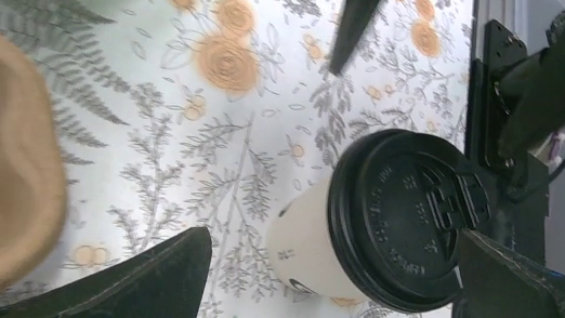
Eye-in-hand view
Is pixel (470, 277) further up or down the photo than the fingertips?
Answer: Down.
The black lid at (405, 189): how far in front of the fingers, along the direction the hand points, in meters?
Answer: 0.041 m.
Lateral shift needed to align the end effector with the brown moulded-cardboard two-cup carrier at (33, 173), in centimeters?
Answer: 11.5 cm to the left.
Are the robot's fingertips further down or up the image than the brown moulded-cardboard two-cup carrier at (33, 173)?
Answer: Down.
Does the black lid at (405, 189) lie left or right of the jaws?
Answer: Right.
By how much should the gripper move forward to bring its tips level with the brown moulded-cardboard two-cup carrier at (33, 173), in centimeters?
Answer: 2.4 cm.
